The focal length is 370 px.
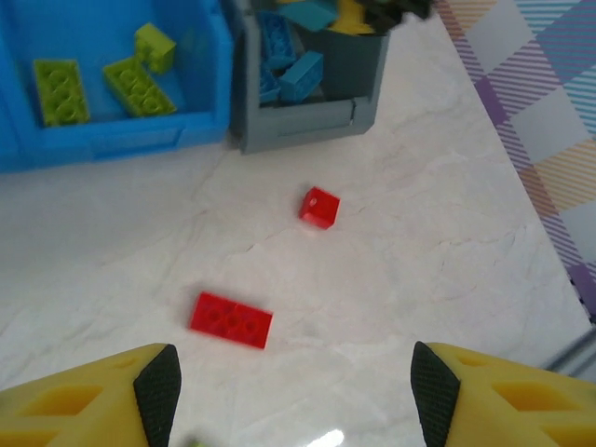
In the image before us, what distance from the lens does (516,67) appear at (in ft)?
1.930

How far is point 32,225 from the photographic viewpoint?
0.282 metres

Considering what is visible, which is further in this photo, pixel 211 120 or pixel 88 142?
pixel 211 120

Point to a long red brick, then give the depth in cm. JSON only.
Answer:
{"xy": [230, 318], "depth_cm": 29.8}

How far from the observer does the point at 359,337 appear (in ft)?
1.185

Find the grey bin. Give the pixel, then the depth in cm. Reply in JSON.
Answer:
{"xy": [298, 125], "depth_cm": 34.8}

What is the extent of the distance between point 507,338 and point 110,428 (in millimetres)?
487

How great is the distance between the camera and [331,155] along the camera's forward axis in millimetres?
420

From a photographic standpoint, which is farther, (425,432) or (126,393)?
(425,432)

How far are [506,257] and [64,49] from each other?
21.85 inches

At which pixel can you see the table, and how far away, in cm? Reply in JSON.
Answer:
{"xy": [447, 262], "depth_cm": 43.9}

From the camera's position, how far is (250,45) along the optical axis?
282mm

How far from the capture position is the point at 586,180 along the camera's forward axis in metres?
0.543

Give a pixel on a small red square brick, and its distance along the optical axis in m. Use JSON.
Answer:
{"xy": [318, 207], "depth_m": 0.363}

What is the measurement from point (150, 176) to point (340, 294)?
0.701 ft

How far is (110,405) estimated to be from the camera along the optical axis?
6.1 cm

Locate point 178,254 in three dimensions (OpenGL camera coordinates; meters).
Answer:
(-0.100, -0.026, -0.318)

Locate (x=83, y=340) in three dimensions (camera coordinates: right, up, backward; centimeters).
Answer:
(-15.7, -8.7, -27.1)

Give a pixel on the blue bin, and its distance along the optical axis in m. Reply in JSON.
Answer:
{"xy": [92, 141], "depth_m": 0.267}

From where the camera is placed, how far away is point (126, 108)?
1.081 feet

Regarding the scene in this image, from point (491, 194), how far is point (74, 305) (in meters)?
0.516

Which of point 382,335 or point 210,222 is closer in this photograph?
point 210,222
